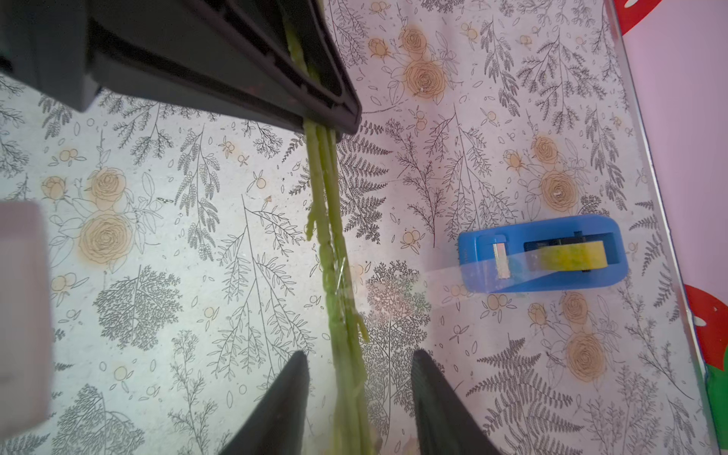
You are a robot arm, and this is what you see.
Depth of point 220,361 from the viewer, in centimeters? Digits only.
20.2
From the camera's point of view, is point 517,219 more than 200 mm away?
Yes
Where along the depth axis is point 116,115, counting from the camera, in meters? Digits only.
0.221
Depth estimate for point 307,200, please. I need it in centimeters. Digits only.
23.0
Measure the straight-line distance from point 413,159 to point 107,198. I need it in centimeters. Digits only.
26.6
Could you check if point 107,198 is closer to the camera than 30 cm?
Yes
